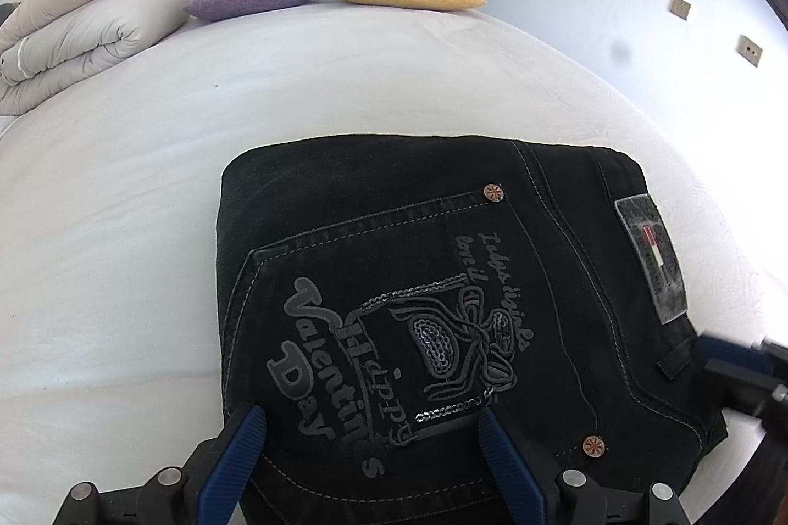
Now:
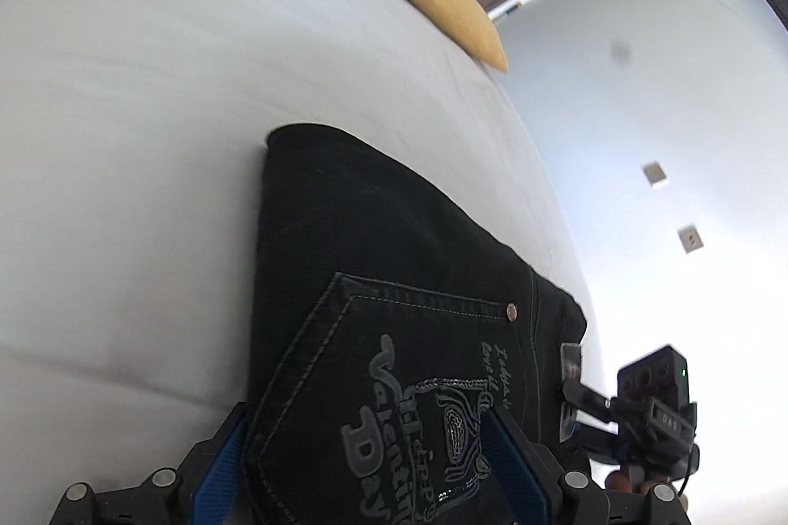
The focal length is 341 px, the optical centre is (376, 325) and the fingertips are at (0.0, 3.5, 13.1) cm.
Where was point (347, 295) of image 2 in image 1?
[257, 263]
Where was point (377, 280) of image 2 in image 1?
[288, 238]
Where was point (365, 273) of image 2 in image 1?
[277, 238]
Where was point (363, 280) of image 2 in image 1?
[273, 245]
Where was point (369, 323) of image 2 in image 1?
[280, 275]
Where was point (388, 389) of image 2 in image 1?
[319, 321]
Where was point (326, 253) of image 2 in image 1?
[242, 241]
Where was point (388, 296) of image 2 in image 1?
[301, 245]
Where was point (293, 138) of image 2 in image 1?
[227, 176]
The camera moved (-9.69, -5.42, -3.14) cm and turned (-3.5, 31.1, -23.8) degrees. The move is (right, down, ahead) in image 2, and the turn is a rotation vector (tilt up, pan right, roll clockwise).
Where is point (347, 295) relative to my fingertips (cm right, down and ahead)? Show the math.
In image 1: (257, 263)
Lens distortion: small
Corrected for the turn = (257, 263) rotated by (3.5, -31.1, 23.8) degrees = (35, 97)
Shift in x = 35 - 347 = -312 px
Pixels from centre = 35 - 376 = -341 px
Depth = (focal length * move right - pixels from centre * move ahead) / shift = (341 * (-9.69) - (-341) * (-3.14)) / (-312) = (-3304.29 - 1070.74) / (-312) = -4375.03 / (-312) = 14.0 cm
Right of the camera = (x - centre x) * depth / focal length = (347 - 376) * 14.0 / 341 = -1.2 cm
Down from the camera = (y - centre y) * depth / focal length = (295 - 325) * 14.0 / 341 = -1.2 cm
From the fingertips = (right, down, depth) - fingertips = (-1.2, -1.2, 14.0) - (0.0, 3.5, 13.1) = (-1.2, -4.7, 0.9) cm
Is that point where the fingertips would close? no
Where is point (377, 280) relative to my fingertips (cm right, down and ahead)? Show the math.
In image 1: (288, 238)
Lens distortion: small
Corrected for the turn = (288, 238) rotated by (3.5, -31.1, 23.8) degrees = (104, 97)
Shift in x = 104 - 377 = -273 px
Pixels from centre = 104 - 376 = -272 px
Depth = (focal length * move right - pixels from centre * move ahead) / shift = (341 * (-9.69) - (-272) * (-3.14)) / (-273) = (-3304.29 - 854.08) / (-273) = -4158.37 / (-273) = 15.2 cm
Right of the camera = (x - centre x) * depth / focal length = (377 - 376) * 15.2 / 341 = 0.0 cm
Down from the camera = (y - centre y) * depth / focal length = (280 - 325) * 15.2 / 341 = -2.0 cm
From the fingertips = (right, down, depth) - fingertips = (0.0, -2.0, 15.2) - (0.0, 3.5, 13.1) = (0.0, -5.5, 2.1) cm
Is that point where the fingertips would close? no
